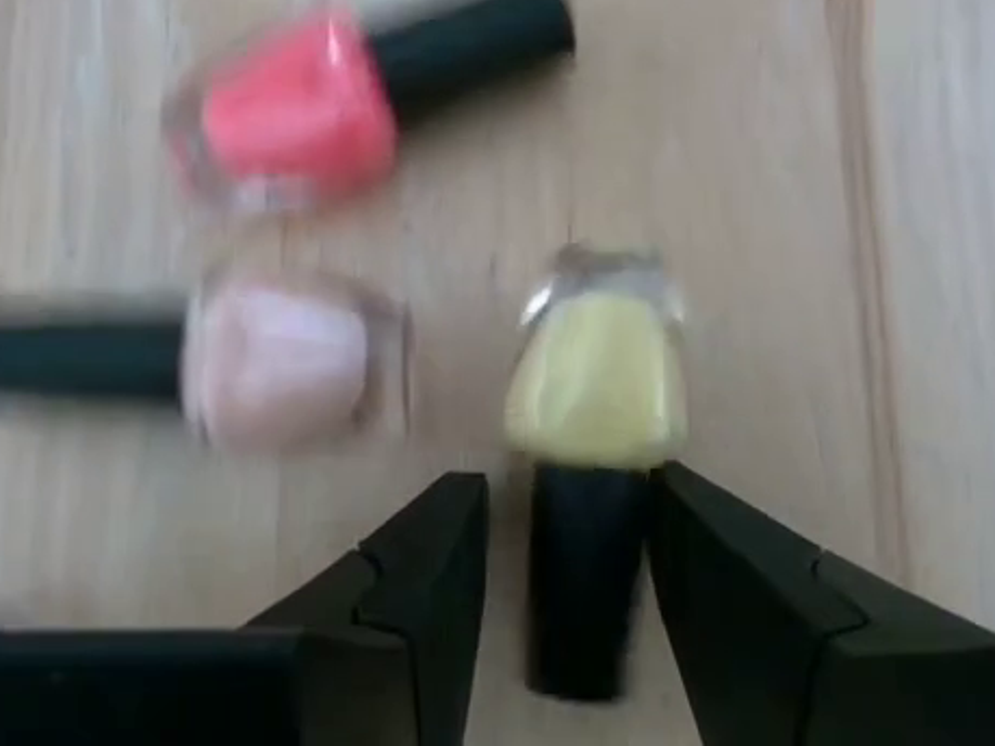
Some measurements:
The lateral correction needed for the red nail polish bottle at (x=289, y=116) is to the left.
